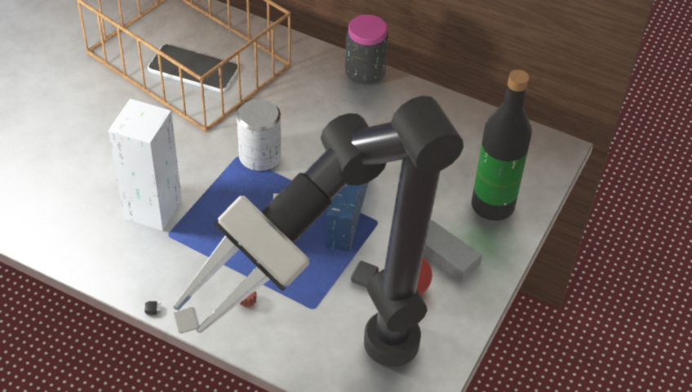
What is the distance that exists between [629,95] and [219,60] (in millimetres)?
1397

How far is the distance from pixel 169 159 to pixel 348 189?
29.4 centimetres

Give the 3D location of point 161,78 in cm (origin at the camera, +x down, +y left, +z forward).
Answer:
(-20.9, 33.0, 206.3)

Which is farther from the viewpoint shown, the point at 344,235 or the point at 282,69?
the point at 282,69

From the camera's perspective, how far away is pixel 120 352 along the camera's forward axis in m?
2.565

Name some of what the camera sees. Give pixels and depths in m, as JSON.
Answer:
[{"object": "charger", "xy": [363, 273], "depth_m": 1.863}, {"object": "phone", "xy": [196, 64], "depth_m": 2.173}]

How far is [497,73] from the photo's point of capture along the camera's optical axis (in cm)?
226.9

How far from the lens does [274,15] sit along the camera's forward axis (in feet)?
8.075

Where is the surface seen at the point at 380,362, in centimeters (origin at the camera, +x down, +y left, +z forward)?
(25.3, -5.3, 176.1)

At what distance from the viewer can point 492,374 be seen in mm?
2559

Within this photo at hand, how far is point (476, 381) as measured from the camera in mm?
2546

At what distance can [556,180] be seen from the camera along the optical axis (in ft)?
6.648

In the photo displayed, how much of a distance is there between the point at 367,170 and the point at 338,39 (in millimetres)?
936

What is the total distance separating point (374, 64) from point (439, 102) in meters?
0.140

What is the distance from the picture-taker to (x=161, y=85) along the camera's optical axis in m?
2.146

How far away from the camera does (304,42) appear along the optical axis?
223.6 cm

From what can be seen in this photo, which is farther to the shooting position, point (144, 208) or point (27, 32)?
point (27, 32)

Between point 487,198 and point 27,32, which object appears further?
point 27,32
